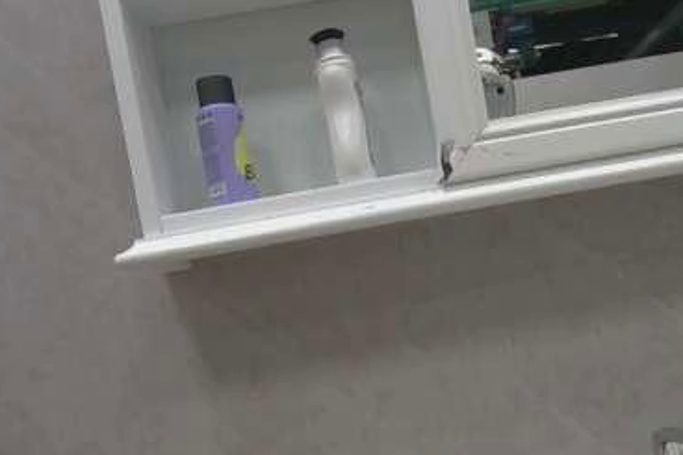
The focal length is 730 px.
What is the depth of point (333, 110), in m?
0.671
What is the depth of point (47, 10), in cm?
73.7
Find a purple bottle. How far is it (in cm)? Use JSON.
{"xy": [221, 117], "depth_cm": 66.2}
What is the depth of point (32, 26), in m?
0.738
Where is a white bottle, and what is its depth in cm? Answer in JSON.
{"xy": [336, 67], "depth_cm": 66.7}
